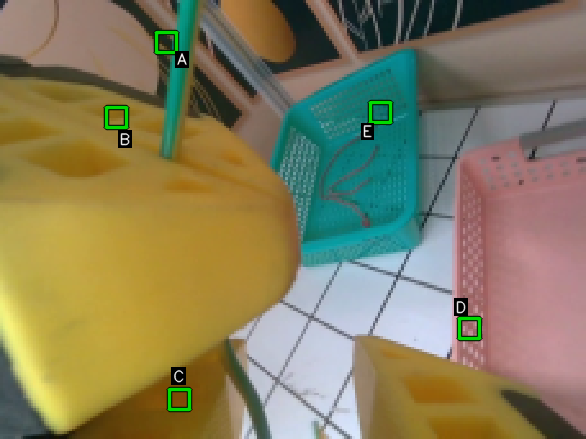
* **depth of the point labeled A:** 71.4cm
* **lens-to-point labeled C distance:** 6.9cm
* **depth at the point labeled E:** 66.2cm
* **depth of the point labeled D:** 34.0cm
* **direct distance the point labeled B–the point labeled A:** 76.1cm
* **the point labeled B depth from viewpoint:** 6.9cm
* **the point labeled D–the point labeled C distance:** 33.7cm
